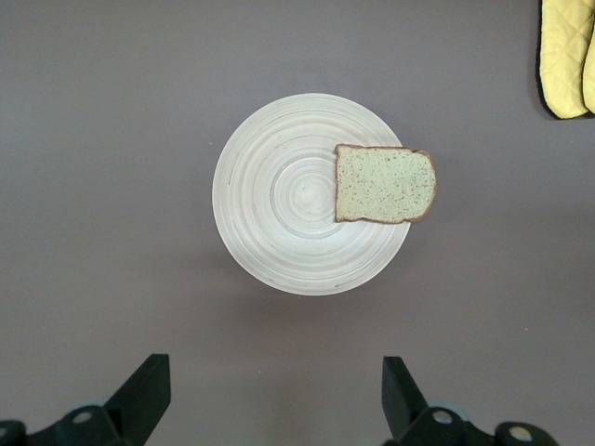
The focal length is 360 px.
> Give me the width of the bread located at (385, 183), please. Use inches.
5.4 inches
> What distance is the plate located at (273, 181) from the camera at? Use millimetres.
553 millimetres
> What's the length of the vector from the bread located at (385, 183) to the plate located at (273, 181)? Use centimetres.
16.7 centimetres
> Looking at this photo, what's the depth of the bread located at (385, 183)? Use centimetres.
51.3 centimetres
